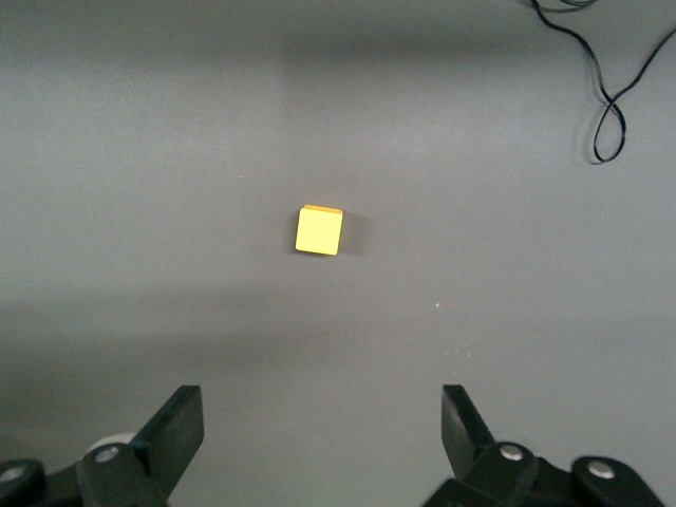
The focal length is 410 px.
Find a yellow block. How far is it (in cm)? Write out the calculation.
Pixel: (320, 222)
Edges: (316, 253), (322, 207)
Size in the image = sqrt((322 - 316)^2 + (253 - 207)^2) = 46 px
Actual size ≈ 5.5 cm
Depth = focal length * actual size / size in the image = 410 * 5.5 / 46 = 49.0 cm
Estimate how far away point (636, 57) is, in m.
0.50
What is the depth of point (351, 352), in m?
0.57
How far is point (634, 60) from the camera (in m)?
0.50
